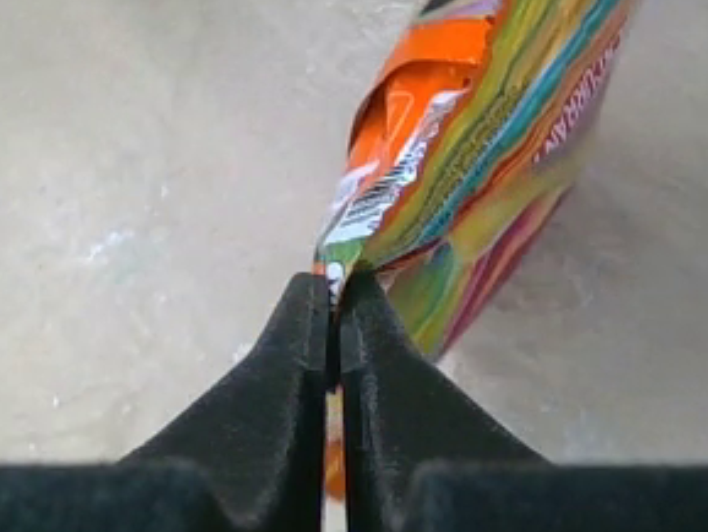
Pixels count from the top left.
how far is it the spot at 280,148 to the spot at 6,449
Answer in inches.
Roughly 6.2 inches

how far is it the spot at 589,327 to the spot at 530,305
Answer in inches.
Roughly 0.8 inches

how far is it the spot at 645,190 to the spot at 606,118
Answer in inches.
Roughly 1.0 inches

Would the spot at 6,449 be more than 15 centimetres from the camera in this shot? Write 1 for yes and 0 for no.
1

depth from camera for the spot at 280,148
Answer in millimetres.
Roughly 340 millimetres

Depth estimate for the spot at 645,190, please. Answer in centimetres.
Roughly 30.1 centimetres

